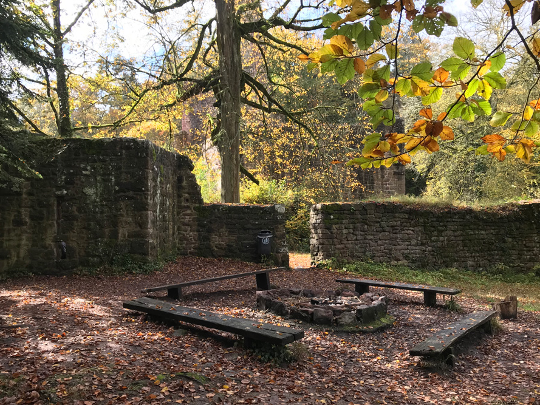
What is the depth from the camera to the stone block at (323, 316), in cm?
559.0
